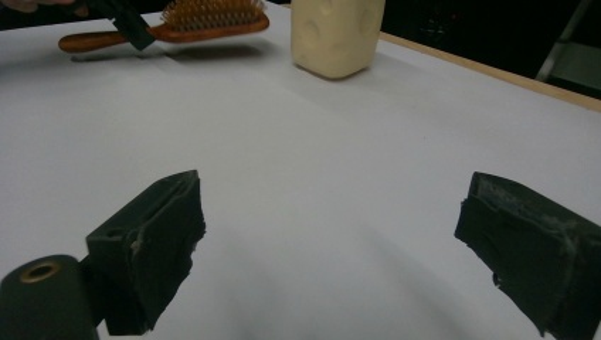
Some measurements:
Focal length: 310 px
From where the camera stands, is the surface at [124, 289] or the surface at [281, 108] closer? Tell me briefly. The surface at [124, 289], I think.
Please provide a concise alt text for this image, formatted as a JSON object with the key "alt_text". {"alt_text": "Two dark gripper jaws over a white table, with a wooden hairbrush and a cream dimpled container in the background"}
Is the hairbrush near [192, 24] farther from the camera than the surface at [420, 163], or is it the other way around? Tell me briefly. The hairbrush near [192, 24], I'd say.
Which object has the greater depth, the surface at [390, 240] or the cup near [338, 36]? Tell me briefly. The cup near [338, 36].
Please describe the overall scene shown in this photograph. The photograph shows a white tabletop viewed from between two dark, worn gripper jaws. Towards the back of the table are a wooden hairbrush and a cream-coloured container with a dimpled surface. The area beyond the table is mostly dark.
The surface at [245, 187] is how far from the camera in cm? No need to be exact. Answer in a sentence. The camera is 22 cm from the surface at [245, 187].
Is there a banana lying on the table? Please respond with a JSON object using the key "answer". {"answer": "no"}
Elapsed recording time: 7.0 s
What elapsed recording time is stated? The stated elapsed recording time is 7.0 s.
